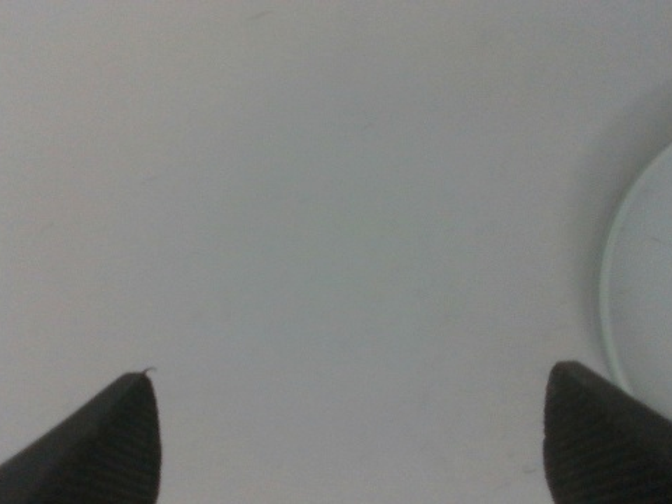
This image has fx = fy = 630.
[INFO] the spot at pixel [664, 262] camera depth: 33.7 cm
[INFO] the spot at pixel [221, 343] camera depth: 31.1 cm
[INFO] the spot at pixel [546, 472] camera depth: 12.0 cm
